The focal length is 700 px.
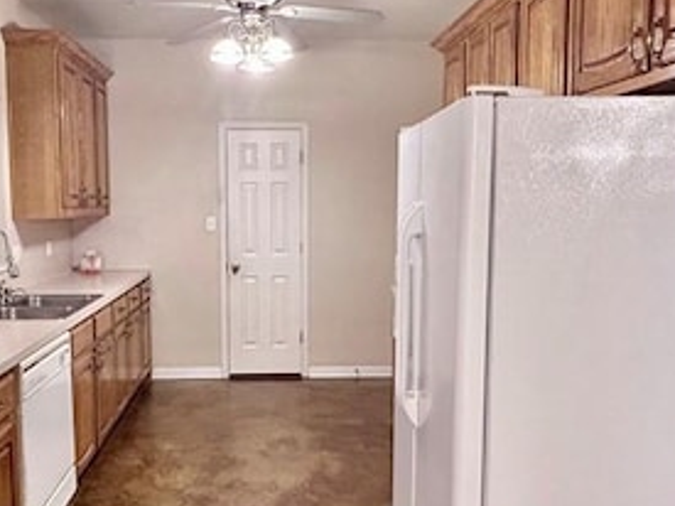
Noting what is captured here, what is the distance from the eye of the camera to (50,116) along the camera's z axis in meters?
4.11

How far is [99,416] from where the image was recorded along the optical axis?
3.79 meters

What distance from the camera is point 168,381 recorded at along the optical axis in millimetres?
5547

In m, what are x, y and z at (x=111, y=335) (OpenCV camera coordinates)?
(-1.36, 0.49, 4.07)

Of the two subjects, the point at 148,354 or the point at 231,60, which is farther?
the point at 148,354

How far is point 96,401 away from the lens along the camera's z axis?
3.73 meters

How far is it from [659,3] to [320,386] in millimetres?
3923

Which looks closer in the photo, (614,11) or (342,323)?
(614,11)

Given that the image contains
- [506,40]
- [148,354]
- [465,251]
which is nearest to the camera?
[465,251]

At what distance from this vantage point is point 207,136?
5.53m

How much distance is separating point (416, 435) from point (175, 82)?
12.9 feet

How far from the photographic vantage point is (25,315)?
3.54m

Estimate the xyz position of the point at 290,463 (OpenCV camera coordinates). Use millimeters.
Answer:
(-282, 1186, 3951)

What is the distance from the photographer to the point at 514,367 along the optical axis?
1.87m

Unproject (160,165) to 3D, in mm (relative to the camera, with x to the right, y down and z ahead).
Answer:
(-1433, -691, 5517)

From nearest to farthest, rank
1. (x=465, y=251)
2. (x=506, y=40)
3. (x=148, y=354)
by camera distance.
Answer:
1. (x=465, y=251)
2. (x=506, y=40)
3. (x=148, y=354)

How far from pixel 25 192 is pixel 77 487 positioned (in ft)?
5.91

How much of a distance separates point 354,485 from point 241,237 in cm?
253

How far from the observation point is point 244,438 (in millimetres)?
4325

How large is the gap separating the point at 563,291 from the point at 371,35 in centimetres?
392

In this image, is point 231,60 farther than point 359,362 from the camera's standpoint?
No

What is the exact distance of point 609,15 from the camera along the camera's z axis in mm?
2554

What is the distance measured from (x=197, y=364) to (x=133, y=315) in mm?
1042
